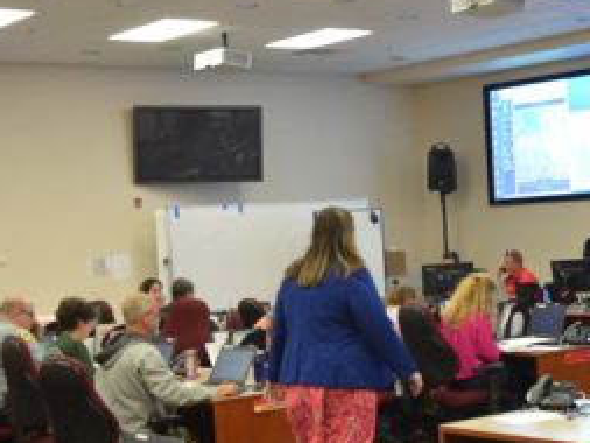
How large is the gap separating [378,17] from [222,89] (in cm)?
378

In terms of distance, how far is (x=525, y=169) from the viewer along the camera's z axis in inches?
601

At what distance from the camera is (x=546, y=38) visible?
13.5 m

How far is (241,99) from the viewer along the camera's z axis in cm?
1533

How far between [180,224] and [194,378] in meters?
6.44

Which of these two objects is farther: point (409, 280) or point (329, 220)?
point (409, 280)

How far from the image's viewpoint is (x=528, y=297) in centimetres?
1131

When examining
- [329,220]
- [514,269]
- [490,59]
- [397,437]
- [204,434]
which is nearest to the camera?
[329,220]

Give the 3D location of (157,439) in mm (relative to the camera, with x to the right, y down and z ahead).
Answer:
(-428, 686, 4194)

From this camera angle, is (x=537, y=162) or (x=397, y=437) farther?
(x=537, y=162)

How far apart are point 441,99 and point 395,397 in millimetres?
8082

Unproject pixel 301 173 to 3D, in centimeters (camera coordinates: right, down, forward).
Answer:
(9, -57, 1583)

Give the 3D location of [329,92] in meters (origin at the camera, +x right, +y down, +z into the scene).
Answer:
(0.43, -1.57, 16.06)

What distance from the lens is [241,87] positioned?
50.3 ft

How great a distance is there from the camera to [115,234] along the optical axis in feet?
47.2

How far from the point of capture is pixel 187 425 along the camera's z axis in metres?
7.00

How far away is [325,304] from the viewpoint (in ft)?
17.9

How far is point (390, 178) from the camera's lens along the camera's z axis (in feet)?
54.4

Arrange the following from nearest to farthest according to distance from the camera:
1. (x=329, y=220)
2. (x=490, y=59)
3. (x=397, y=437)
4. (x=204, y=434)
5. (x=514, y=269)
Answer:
(x=329, y=220) < (x=204, y=434) < (x=397, y=437) < (x=514, y=269) < (x=490, y=59)

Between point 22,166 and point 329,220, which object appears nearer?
point 329,220

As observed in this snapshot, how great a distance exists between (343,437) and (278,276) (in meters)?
9.50

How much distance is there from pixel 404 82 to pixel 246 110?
242 centimetres

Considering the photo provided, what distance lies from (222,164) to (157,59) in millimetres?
1580
